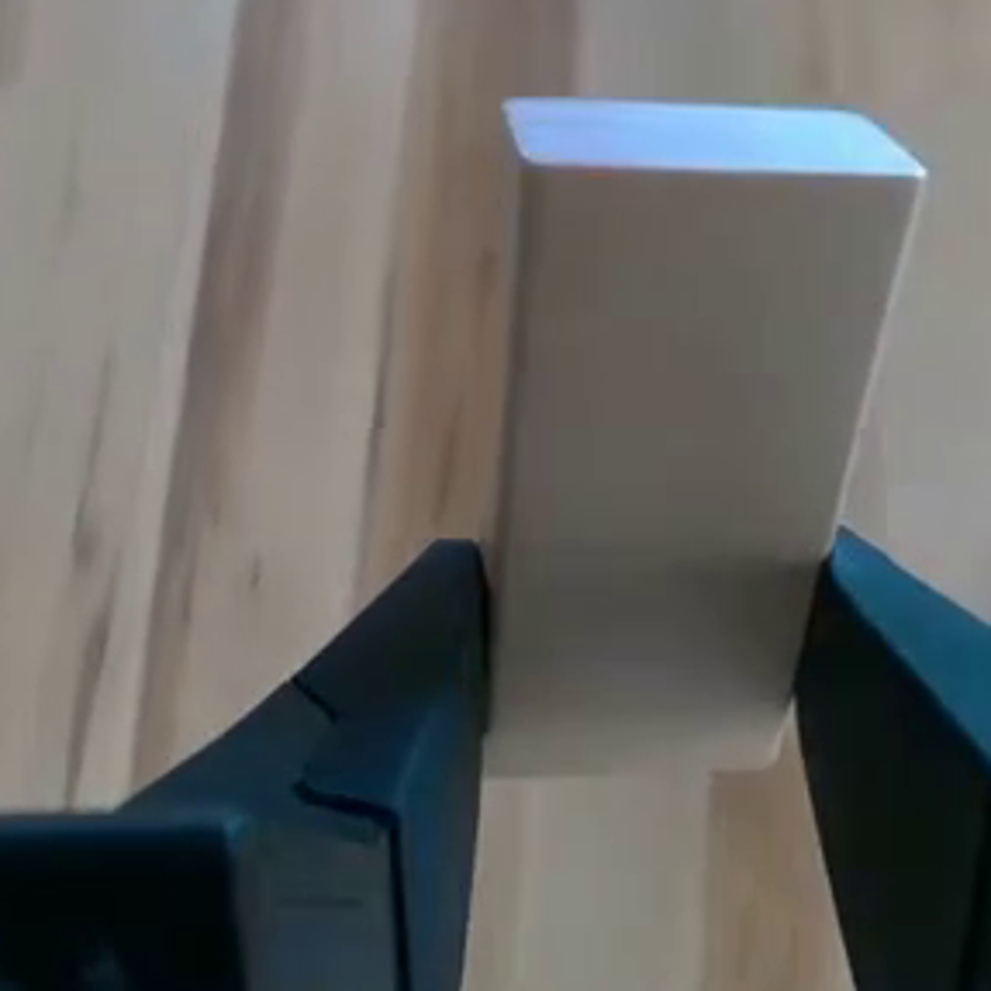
How far is the pale wood block at (719, 215) from where the picture was taken? (Unit: cm) A rough figure will do. Spell it out. Answer: Nine centimetres.
4.5 centimetres wide hole, the pale wood block at (719, 215) pass or not Answer: Yes.
